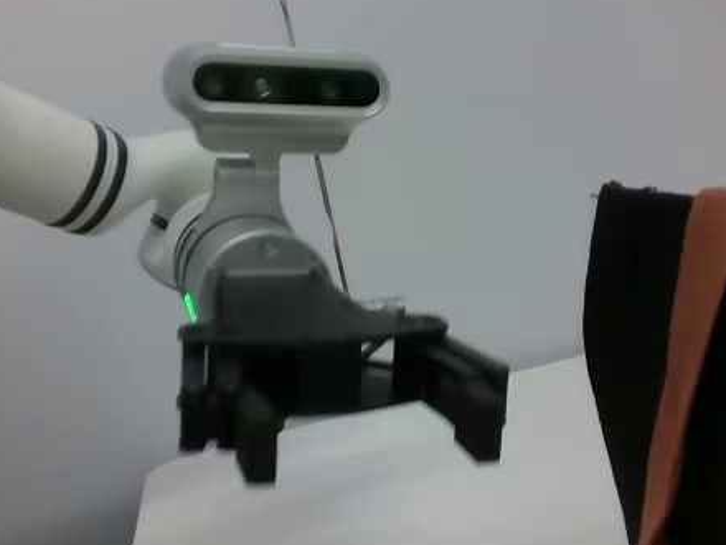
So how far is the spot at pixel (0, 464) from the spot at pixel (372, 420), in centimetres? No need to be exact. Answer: Best guess: 30 cm.
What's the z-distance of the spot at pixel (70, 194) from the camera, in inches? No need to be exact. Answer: The spot at pixel (70, 194) sits about 20 in away.
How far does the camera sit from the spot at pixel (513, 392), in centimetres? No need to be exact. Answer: It's roughly 81 cm from the lens.
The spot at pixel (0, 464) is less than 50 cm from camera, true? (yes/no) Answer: no
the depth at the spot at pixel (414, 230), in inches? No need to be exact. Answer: Somewhere near 34 in.
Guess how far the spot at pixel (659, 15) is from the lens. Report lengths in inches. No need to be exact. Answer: Looks like 34 in.
